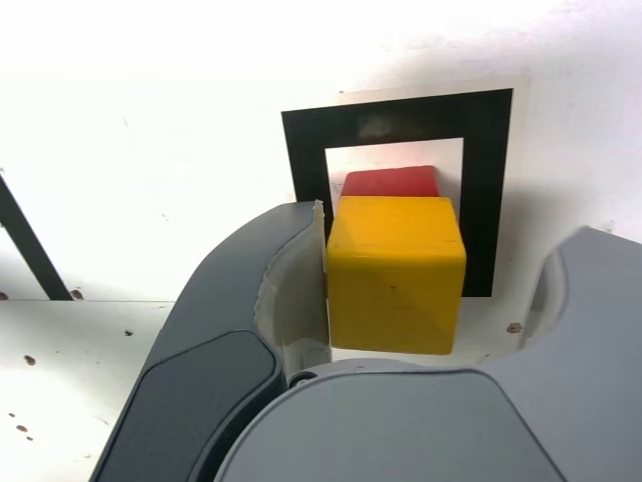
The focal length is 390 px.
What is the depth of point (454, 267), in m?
0.113
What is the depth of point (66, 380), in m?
0.319
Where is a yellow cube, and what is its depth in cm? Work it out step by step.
Location: (411, 306)
Endpoints: (327, 274), (463, 276)
Span in pixels = √((463 − 327)² + (276 − 274)²) = 136 px
True span ≈ 4.0 cm
Distance = focal length × true span / span in pixels = 390 × 4.0 / 136 = 11.5 cm
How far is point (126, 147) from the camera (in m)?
0.199
